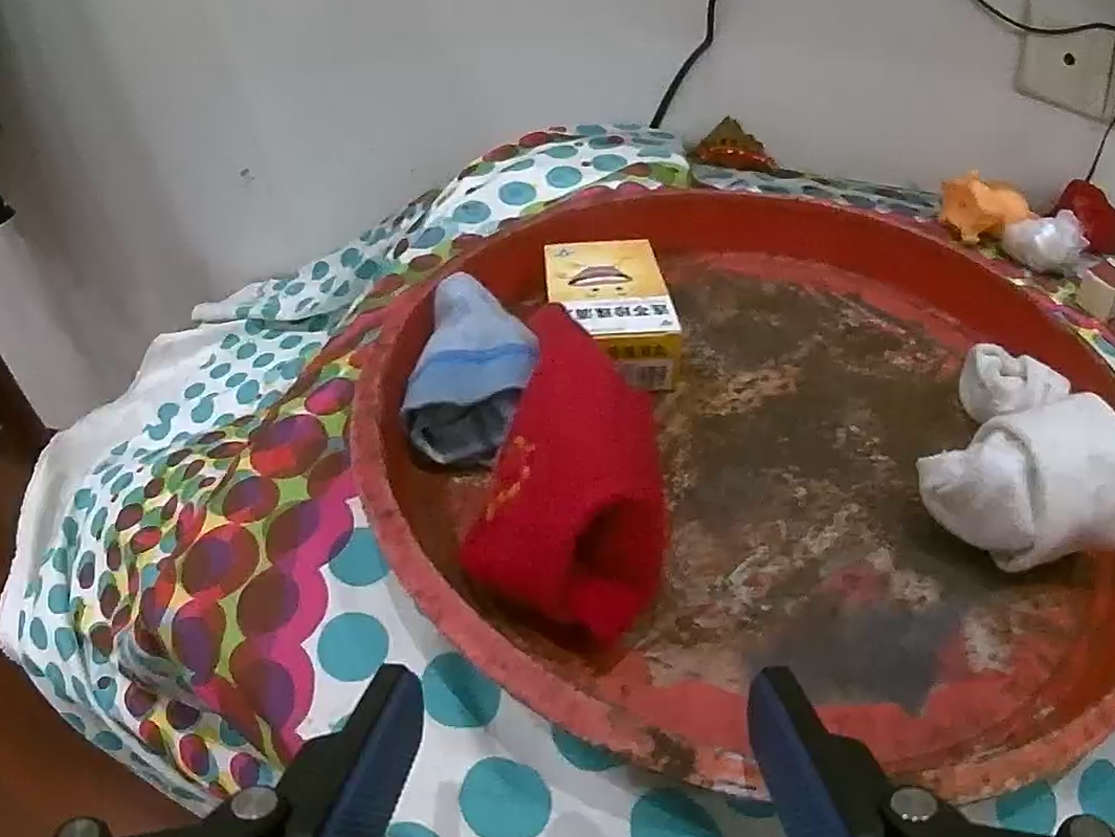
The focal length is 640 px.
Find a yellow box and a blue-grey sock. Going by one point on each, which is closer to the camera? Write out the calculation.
Yellow box: pixel (615, 308), depth ≈ 25.2 cm
Blue-grey sock: pixel (463, 376), depth ≈ 21.5 cm
Comparison: 21.5 < 25.2
Answer: blue-grey sock
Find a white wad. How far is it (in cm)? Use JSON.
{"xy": [1044, 235], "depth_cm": 32.9}
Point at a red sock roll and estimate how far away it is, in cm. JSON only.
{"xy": [567, 481], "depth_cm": 16.3}
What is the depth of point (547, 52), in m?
0.43
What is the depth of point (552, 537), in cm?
15.8
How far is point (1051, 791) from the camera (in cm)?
13.8
